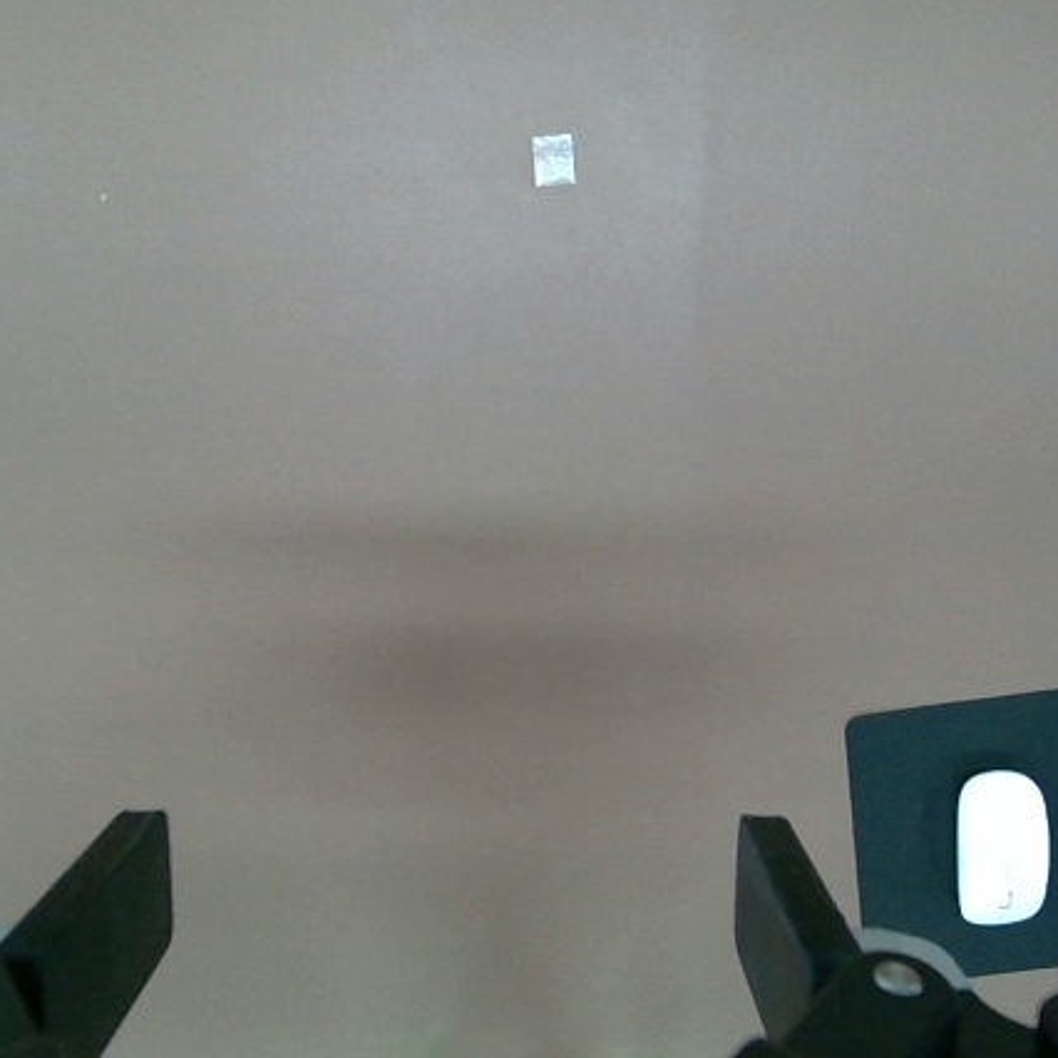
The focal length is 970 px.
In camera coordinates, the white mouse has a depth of 63.7 cm.
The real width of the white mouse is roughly 6.1 cm.
